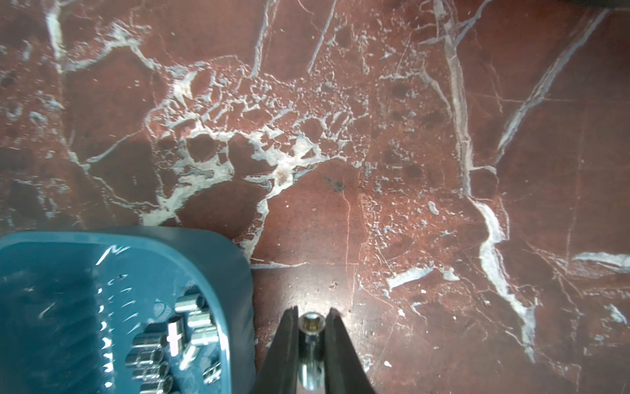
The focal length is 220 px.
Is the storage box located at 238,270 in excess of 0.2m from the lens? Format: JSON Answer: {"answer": false}
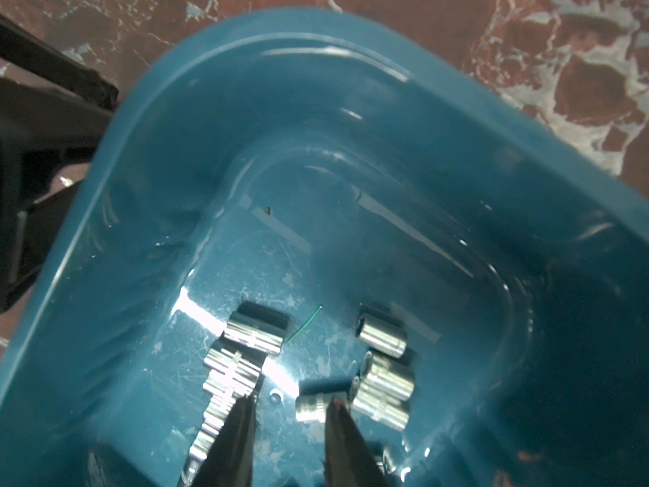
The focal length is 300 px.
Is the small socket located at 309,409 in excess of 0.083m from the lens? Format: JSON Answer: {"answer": true}
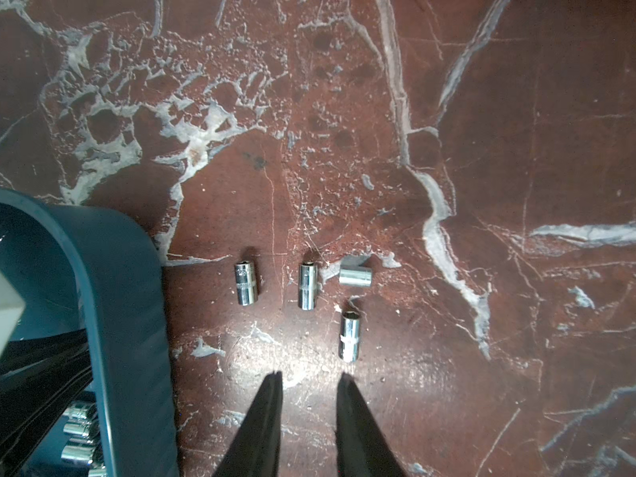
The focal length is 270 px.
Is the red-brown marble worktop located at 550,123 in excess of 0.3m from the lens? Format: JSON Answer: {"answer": false}
